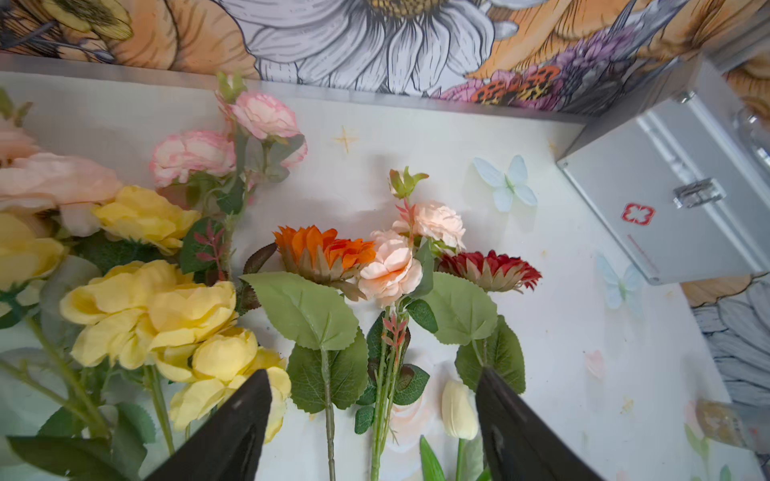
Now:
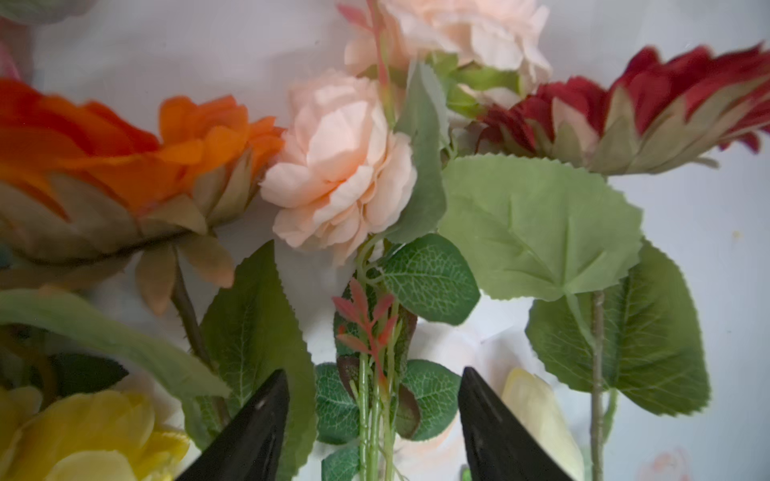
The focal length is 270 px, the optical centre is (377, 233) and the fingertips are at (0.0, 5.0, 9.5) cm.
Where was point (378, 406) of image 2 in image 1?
[389, 381]
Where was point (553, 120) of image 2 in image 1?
[466, 265]
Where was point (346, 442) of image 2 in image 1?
[368, 404]
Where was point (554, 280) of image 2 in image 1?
[467, 332]
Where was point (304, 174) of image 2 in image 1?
[382, 267]
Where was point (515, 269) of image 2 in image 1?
[451, 327]
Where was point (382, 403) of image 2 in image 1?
[392, 376]
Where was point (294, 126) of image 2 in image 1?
[379, 249]
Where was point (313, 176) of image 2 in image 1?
[385, 268]
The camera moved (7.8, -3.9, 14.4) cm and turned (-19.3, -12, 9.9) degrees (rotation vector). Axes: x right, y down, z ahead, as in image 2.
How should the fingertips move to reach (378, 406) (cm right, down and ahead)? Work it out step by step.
Same point in image 1: (389, 381)
Lens distortion: small
With the camera's turn undone = (389, 381) rotated by (19.3, 12, -9.9) degrees = (459, 273)
Shift in y = 273 - 406 = -133 px
Pixels from centre = 273 - 233 = 40 px
Depth = (focal length * move down - pixels from centre * move ahead) / shift = (270 * (-3.9) - 40 * 14.4) / (-133) = (-1053 - 576) / (-133) = -1629 / (-133) = 12.2 cm
Right of the camera: about 0.1 cm
Down from the camera: about 7.3 cm
From the fingertips = (right, down, depth) - fingertips = (0.1, 7.3, 12.2) - (0.0, 5.0, 9.5) = (0.1, 2.3, 2.7) cm
Would the fingertips close on that exact spot? no
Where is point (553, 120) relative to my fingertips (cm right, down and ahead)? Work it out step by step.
Same point in image 1: (466, 265)
Lens distortion: small, but non-square pixels can throw off triangulation
Depth: about 10.0 cm
Right of the camera: about 6.6 cm
Down from the camera: about -3.9 cm
From the fingertips = (right, down, depth) - fingertips = (6.6, -3.9, 10.0) - (0.0, 5.0, 9.5) = (6.6, -8.9, 0.5) cm
Would the fingertips close on that exact spot? no
